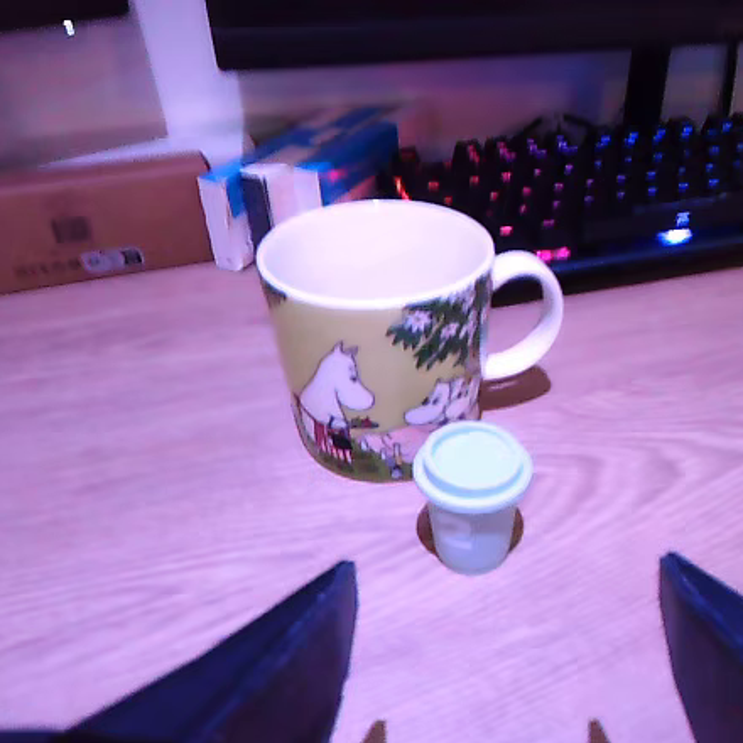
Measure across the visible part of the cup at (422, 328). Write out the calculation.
True span ≈ 10.6 cm
Edges: (283, 362), (561, 296)
Span in the image = sqrt((561 - 283)^2 + (362 - 296)^2) = 286 px
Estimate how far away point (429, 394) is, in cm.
26.2
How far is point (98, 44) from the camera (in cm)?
42.6
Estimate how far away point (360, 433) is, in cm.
26.8
